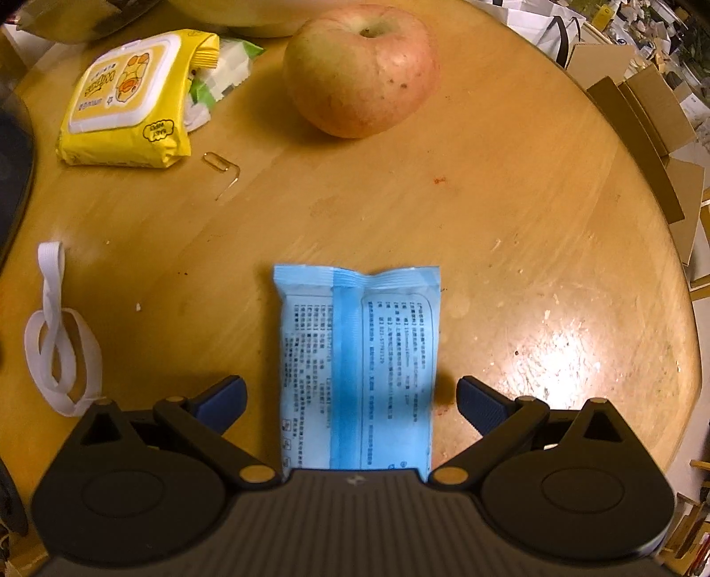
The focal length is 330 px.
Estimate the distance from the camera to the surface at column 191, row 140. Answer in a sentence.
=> It's about 16.6 cm away.
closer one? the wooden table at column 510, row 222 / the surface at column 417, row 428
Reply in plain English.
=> The surface at column 417, row 428, by the look of it.
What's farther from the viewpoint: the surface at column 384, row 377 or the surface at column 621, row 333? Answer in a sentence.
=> That would be the surface at column 621, row 333.
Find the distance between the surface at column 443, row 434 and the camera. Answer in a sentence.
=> It's 14.9 cm away.
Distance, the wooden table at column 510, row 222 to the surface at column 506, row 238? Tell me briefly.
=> Roughly 1.1 cm.
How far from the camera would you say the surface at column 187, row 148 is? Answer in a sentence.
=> It's 14.8 cm away.
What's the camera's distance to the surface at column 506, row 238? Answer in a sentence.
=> The camera is 16.6 cm from the surface at column 506, row 238.
